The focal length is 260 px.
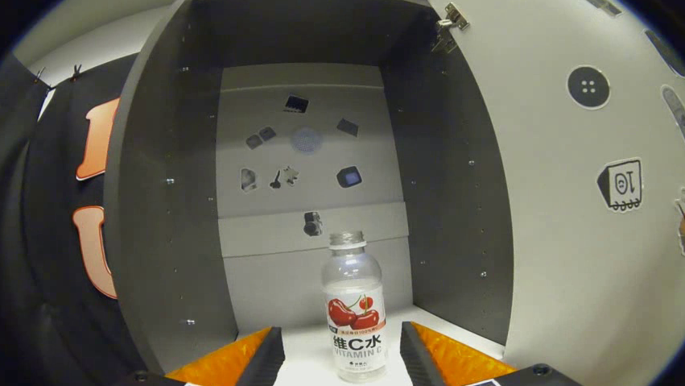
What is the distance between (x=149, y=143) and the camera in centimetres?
18.7

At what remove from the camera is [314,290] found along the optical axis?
434 millimetres

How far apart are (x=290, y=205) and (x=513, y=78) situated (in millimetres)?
412

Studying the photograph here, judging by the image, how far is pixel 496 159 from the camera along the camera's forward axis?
0.262m

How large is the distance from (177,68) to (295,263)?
15.75 inches

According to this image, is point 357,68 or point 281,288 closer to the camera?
point 281,288

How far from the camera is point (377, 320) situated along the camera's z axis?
233 millimetres

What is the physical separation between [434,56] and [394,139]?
0.227 metres

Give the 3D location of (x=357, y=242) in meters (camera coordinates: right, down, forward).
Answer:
(0.016, 0.058, 0.262)

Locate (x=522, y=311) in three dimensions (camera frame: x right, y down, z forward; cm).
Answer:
(19.9, 14.1, 20.2)

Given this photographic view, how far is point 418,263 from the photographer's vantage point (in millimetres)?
451

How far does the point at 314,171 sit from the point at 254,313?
1.069ft

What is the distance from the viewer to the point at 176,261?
8.80 inches

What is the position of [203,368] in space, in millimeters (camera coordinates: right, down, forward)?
(-65, 92, 80)

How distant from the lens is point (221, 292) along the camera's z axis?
361 millimetres

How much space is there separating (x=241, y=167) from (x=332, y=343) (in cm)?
37.4

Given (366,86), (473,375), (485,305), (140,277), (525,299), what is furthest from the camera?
(366,86)

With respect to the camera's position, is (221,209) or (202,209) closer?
(202,209)

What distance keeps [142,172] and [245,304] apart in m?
0.342

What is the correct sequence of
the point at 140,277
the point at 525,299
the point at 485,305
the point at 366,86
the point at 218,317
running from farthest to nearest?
the point at 366,86 > the point at 218,317 > the point at 485,305 > the point at 525,299 > the point at 140,277

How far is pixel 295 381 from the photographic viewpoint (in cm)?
22.2

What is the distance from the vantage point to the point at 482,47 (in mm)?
232
